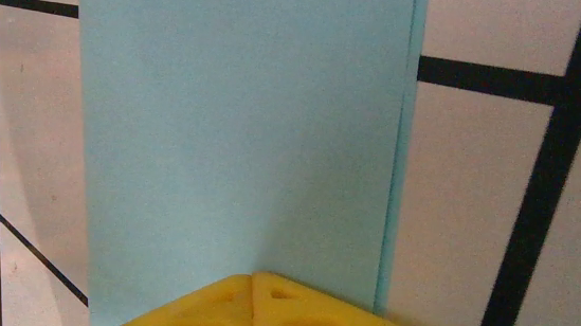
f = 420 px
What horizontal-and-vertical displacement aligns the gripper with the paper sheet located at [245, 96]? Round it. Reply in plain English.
Correction is 0 cm to the left and 4 cm up.
